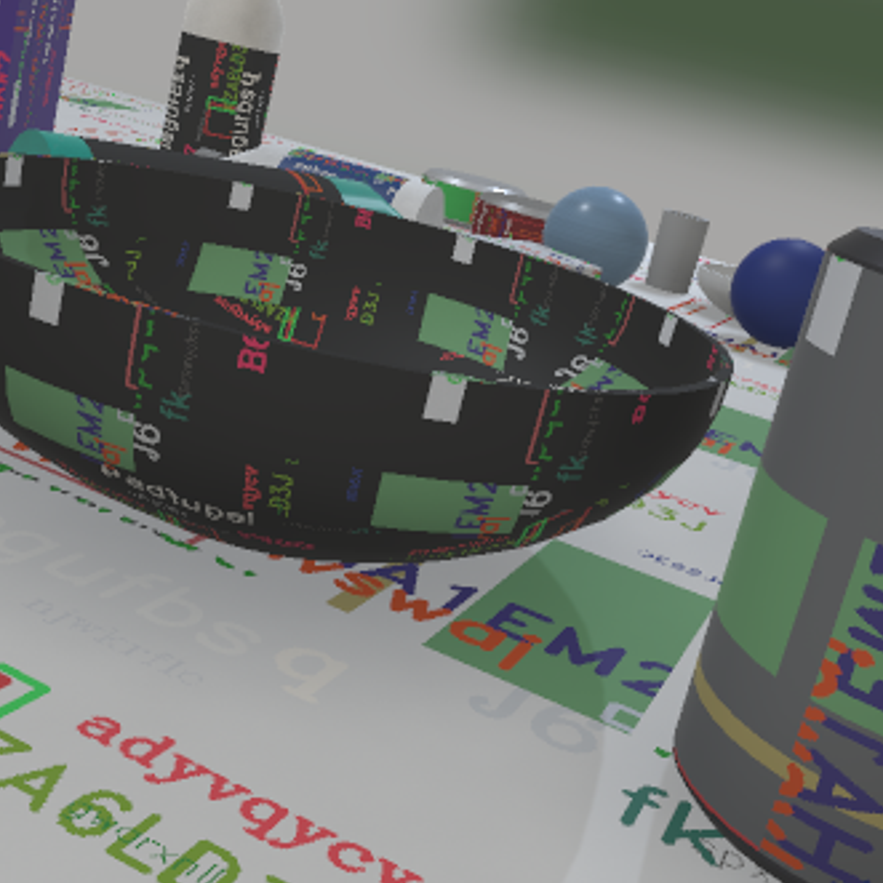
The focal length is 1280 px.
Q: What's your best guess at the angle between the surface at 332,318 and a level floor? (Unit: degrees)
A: 46
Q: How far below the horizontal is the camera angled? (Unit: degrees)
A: 17
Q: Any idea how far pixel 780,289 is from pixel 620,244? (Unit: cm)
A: 10.0
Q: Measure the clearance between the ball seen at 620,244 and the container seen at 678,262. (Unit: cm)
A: 7.4
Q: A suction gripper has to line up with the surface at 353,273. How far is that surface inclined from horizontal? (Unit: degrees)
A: 67
